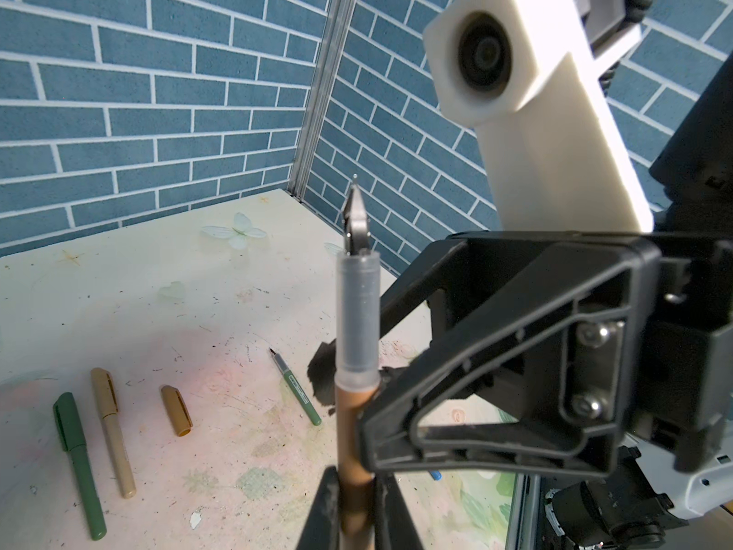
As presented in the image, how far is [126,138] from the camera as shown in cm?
44.0

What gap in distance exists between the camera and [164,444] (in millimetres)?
308

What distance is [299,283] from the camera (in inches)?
22.27

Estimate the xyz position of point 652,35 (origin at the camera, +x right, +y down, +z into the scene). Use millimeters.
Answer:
(385, -301, 462)

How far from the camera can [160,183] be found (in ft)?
1.70

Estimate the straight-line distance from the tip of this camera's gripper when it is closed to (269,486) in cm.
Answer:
29.8

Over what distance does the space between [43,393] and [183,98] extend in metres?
0.41

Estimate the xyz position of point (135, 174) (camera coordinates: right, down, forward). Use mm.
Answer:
(-360, -143, 478)

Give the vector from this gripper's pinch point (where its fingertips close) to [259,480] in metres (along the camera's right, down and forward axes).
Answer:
(-0.114, 0.154, 0.230)

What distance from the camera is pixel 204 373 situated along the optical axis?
379 mm

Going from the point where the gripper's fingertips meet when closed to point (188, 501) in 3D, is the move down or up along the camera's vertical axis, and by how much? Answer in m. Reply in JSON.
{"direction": "down", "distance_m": 0.152}

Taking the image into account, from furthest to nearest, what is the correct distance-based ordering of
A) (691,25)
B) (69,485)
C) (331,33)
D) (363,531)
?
(331,33) → (691,25) → (69,485) → (363,531)

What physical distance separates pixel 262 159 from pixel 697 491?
0.82 metres

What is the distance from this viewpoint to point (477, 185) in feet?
2.09

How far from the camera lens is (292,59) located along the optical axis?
2.032 feet

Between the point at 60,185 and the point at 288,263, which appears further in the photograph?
the point at 288,263

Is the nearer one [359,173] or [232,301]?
[232,301]

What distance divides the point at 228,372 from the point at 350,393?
368 millimetres

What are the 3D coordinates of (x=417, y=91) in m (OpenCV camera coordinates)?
(0.096, -0.329, 0.634)

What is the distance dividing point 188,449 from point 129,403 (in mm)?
84

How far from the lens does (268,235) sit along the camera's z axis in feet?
2.07

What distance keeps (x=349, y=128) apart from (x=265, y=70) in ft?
0.68

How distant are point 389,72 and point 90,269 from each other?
608mm

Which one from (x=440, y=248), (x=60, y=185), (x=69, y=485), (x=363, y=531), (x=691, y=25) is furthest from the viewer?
(x=691, y=25)

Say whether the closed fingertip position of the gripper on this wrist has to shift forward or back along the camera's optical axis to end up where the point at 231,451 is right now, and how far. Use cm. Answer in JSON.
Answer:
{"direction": "forward", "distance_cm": 24.0}

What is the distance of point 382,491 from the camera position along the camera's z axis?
75mm

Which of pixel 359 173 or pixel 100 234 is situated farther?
pixel 359 173
